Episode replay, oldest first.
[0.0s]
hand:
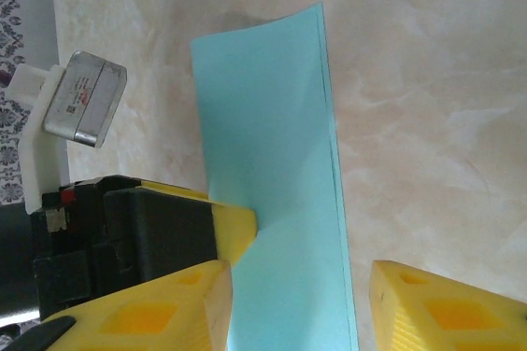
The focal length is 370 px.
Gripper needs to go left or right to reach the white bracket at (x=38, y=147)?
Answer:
left
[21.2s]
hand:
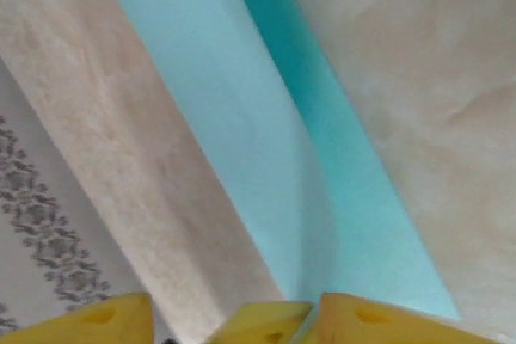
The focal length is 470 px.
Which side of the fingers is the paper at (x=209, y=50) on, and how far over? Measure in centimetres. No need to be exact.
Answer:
left by 1 cm
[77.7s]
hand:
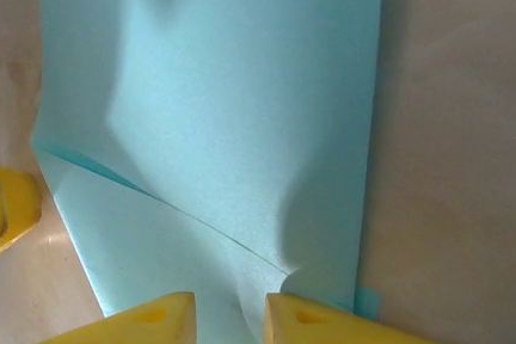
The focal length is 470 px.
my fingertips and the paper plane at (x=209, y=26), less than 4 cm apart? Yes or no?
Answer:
no
